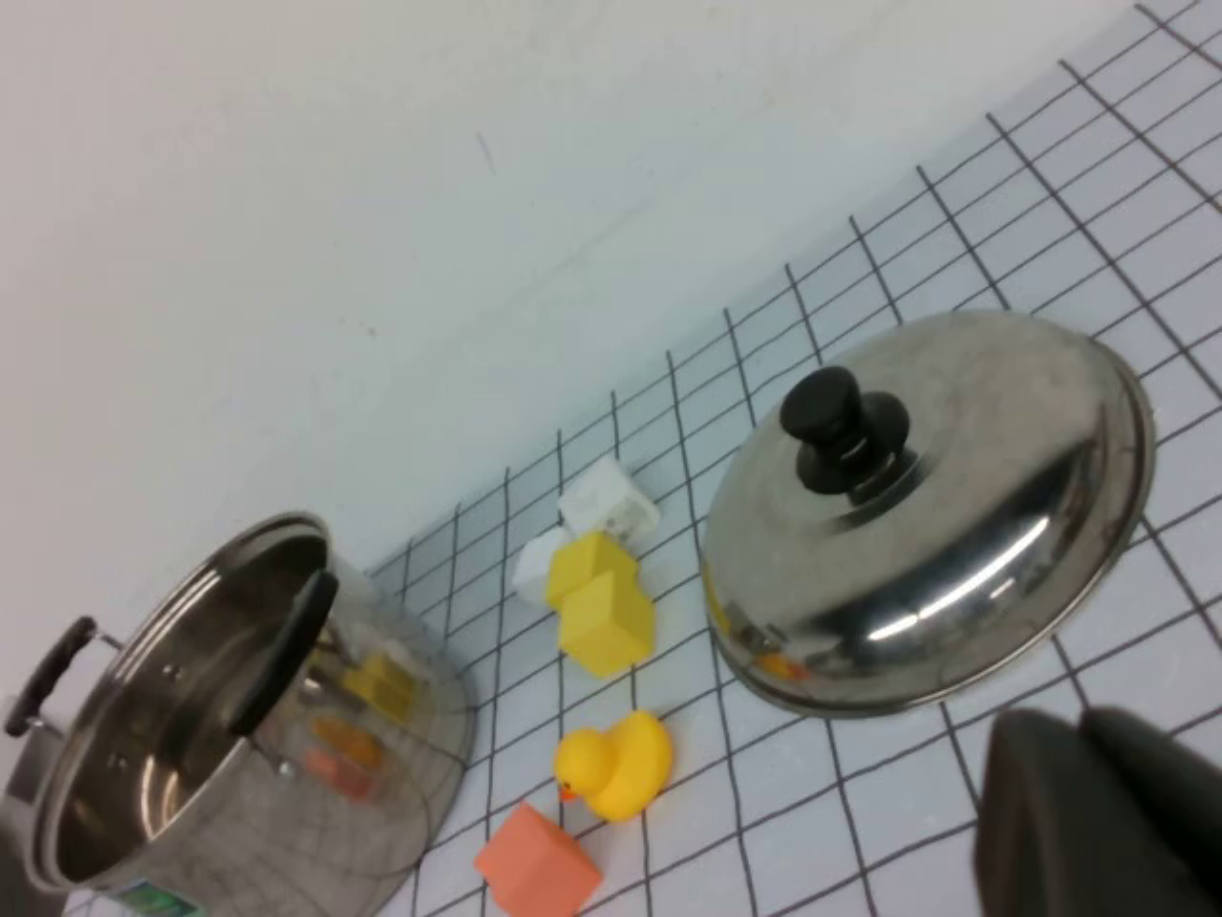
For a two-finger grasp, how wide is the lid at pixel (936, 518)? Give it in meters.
0.140
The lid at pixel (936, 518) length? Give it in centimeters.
21.5
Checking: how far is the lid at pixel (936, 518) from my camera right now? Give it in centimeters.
46.2
